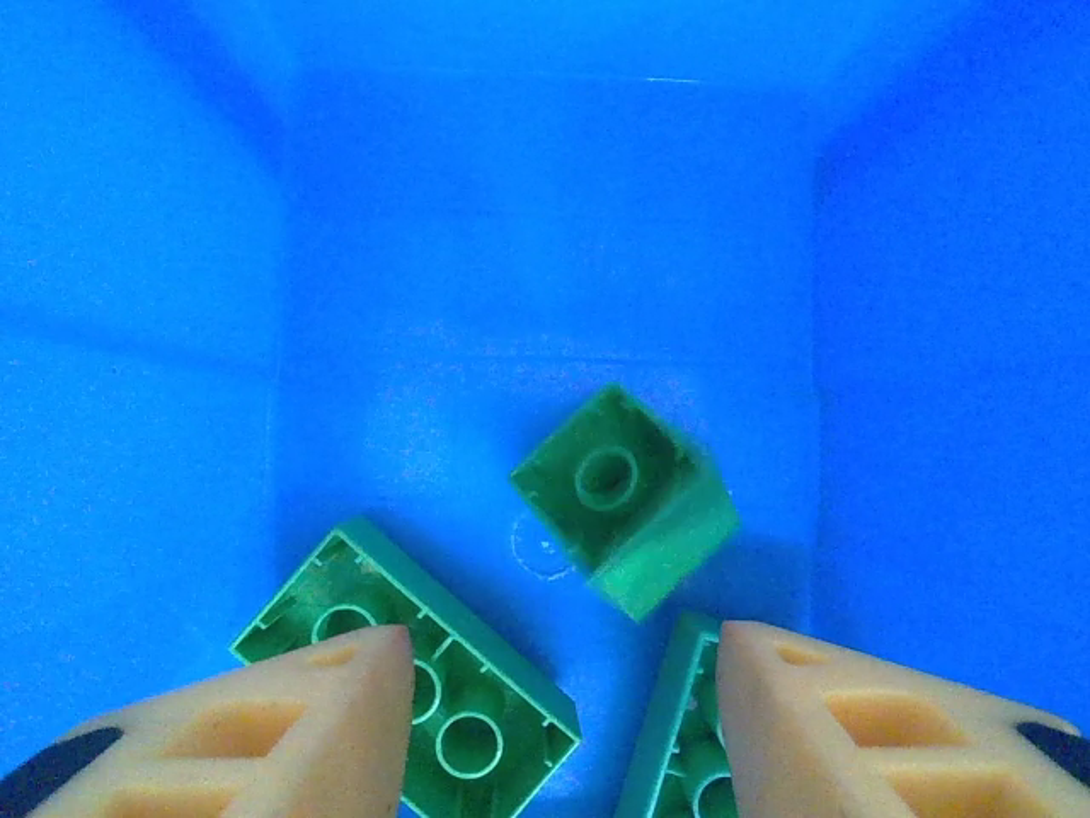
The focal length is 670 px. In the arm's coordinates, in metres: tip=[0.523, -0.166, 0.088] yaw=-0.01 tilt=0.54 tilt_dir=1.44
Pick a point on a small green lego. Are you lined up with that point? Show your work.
Small green lego: at (622, 495)
Where the gripper would land: (543, 586)
Offset right in the image ≈ 0.016 m
Offset up in the image ≈ 0.022 m
Image right, in the arm's axes = (cos(yaw), sin(yaw)) = (cos(-0.01), sin(-0.01)) = (1.000, -0.010)
Image up, in the arm's axes = (-sin(yaw), cos(yaw)) = (0.010, 1.000)
Move = offset right · image right + offset up · image up = 0.016 · (1.000, -0.010) + 0.022 · (0.010, 1.000) = (0.016, 0.022) m
Target = tip + move = (0.523, -0.166) + (0.016, 0.022) = (0.539, -0.144) m
Distance to move = √(0.016² + 0.022²) = 0.027 m
Lined up (within 0.02 m)? 0.027 ≥ 0.02, so no
